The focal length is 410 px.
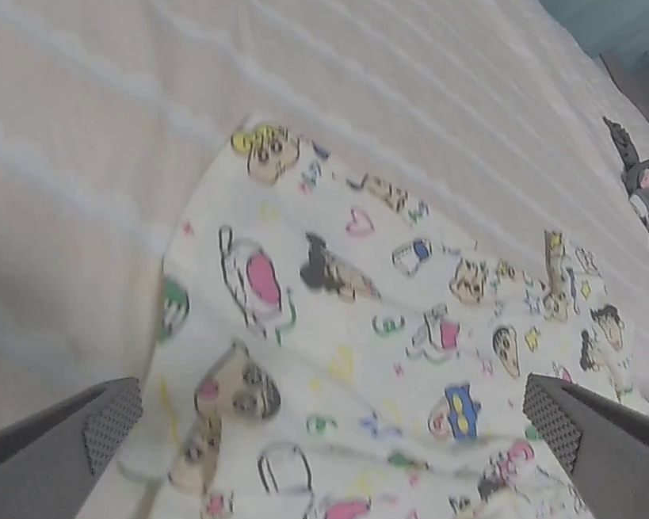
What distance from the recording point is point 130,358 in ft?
0.606

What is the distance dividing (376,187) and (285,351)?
0.499 feet

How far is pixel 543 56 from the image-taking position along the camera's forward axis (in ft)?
2.540

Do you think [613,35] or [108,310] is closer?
[108,310]

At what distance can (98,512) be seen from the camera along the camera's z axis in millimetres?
155

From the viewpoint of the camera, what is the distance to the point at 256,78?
0.282m

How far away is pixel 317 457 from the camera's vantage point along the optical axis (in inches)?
8.43

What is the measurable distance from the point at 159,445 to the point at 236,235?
11.9 cm

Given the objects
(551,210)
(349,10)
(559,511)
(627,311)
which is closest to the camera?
(559,511)

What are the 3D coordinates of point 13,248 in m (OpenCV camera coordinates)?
(-0.145, 0.000, 0.165)

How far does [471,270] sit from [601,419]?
296mm

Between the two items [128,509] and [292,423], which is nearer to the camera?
[128,509]

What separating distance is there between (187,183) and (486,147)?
1.190 feet

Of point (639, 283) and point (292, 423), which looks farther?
point (639, 283)

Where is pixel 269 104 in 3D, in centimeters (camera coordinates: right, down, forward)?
(-4.1, -11.2, 28.3)

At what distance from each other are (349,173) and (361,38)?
17.6 cm

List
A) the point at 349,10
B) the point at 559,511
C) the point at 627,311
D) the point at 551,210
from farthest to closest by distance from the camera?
the point at 627,311 → the point at 551,210 → the point at 349,10 → the point at 559,511

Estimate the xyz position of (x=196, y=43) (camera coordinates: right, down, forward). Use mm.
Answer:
(-94, -152, 261)

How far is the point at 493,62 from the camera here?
566mm

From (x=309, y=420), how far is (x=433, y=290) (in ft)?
0.480

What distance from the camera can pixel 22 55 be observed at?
0.186m

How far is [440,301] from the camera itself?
1.041 feet

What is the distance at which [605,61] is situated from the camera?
151.5cm
